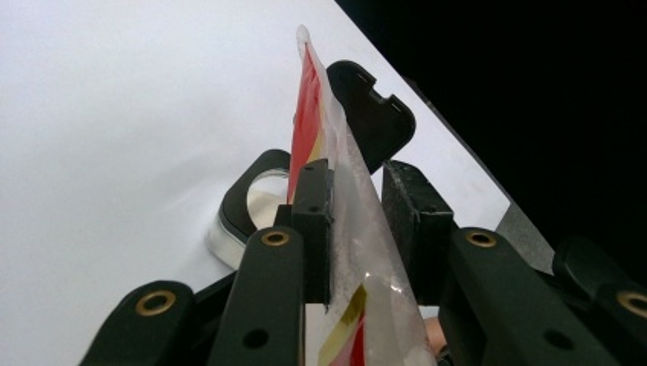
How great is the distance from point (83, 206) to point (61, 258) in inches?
1.58

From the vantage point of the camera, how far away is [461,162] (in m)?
0.47

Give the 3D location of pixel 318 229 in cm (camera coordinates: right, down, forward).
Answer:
(-0.1, 1.1, 8.1)

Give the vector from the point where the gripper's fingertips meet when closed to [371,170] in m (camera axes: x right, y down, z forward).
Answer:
(0.025, -0.012, 0.133)

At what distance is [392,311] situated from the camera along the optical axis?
6.9 centimetres

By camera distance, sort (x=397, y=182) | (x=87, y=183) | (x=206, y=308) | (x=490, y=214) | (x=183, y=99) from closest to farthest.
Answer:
1. (x=206, y=308)
2. (x=397, y=182)
3. (x=87, y=183)
4. (x=183, y=99)
5. (x=490, y=214)

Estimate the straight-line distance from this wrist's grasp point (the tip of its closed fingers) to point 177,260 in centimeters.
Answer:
20.8

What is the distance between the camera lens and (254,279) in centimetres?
6.3

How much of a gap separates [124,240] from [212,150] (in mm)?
110

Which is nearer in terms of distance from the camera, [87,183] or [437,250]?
[437,250]

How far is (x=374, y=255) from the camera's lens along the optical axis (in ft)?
0.26

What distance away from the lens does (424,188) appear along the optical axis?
92 mm

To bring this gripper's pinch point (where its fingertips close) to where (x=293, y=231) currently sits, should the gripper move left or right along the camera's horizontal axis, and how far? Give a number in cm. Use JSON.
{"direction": "left", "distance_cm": 1.7}

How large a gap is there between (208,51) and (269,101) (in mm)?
85

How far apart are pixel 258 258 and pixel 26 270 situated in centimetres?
24.5

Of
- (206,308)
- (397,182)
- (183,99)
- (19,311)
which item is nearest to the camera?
(206,308)

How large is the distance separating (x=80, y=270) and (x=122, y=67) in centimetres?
18.8

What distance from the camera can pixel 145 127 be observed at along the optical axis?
0.30 m

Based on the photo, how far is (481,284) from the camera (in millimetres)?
62

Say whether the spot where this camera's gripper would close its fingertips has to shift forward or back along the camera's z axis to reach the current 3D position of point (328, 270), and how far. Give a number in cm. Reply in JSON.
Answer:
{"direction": "back", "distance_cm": 2.7}

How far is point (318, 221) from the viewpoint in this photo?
8.0cm

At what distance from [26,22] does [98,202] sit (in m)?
0.18

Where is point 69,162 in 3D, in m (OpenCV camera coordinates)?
(-0.200, -0.016, 0.259)

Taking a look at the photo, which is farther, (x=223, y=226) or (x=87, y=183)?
(x=87, y=183)

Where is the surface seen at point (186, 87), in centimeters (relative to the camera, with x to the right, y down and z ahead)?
(-13.8, -9.6, 33.2)

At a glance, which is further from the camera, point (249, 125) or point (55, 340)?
point (249, 125)

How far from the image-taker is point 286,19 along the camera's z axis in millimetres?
437
